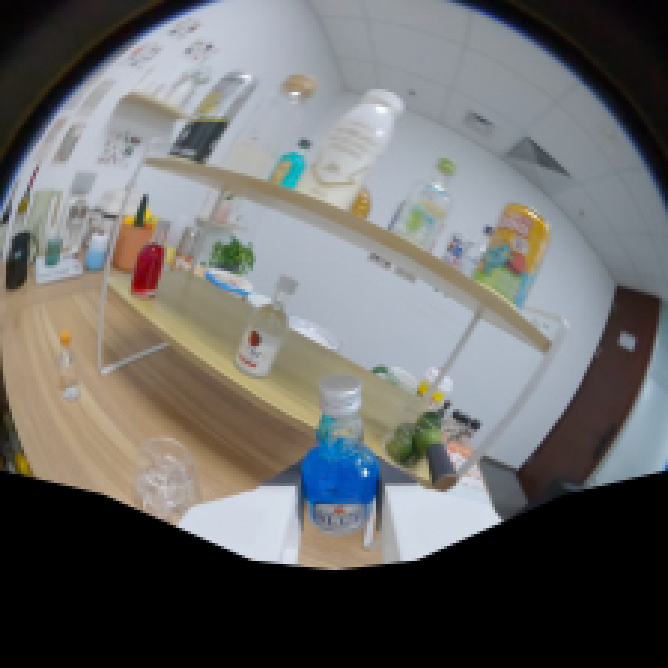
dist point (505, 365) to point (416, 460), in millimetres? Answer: Somewhere around 2221 millimetres.
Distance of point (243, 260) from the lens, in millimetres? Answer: 1392 millimetres.
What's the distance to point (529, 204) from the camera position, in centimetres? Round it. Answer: Point (529, 204) sits about 155 centimetres away.
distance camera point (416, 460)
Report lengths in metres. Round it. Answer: Roughly 0.21 metres from the viewpoint.
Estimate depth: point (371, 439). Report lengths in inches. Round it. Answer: About 9 inches from the camera.
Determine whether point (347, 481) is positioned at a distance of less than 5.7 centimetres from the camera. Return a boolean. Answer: false
